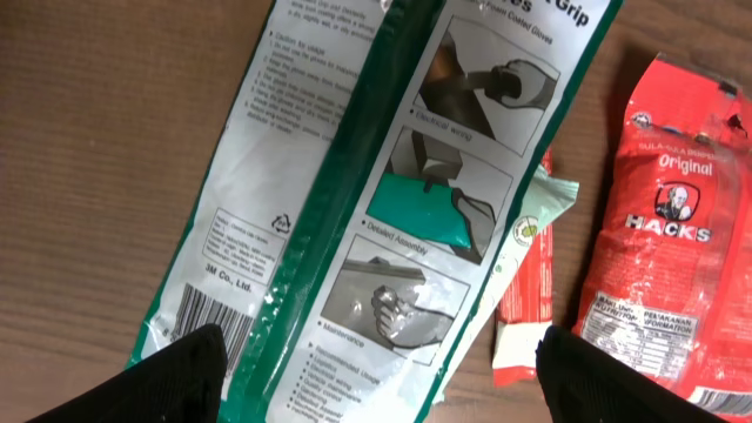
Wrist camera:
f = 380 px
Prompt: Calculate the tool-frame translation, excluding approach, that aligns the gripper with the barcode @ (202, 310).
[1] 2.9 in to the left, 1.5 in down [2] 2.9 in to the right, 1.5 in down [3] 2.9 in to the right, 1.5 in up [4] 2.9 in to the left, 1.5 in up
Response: [1]

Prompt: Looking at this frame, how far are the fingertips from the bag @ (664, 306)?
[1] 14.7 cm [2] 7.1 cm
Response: [1]

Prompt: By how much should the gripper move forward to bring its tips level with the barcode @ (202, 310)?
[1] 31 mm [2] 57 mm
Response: [2]

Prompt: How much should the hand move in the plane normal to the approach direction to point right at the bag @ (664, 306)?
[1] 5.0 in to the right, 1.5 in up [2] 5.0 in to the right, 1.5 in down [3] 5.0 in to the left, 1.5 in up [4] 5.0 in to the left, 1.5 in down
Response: [2]

